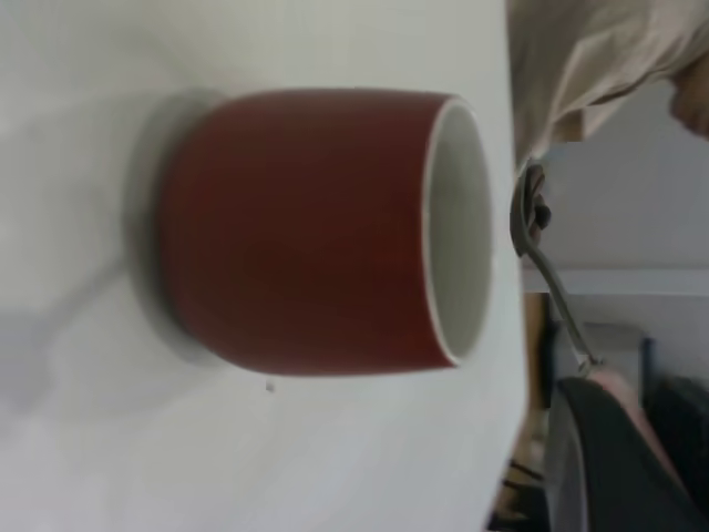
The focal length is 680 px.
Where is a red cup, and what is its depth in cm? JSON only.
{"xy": [310, 233], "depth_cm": 18.7}
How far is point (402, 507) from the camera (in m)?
0.434
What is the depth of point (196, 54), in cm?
23.7
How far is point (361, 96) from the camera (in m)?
0.199
